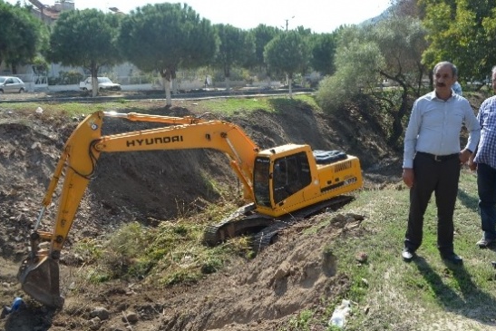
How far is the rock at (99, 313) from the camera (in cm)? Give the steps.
Edges: (90, 313), (109, 313)
Physical span ≈ 27.1 cm
Span in pixels = 109 - 90 = 19 px
Focal length ≈ 640 px
Distance from the camera = focal length * physical span / span in pixels = 640 * 27.1 / 19 = 912.8 cm
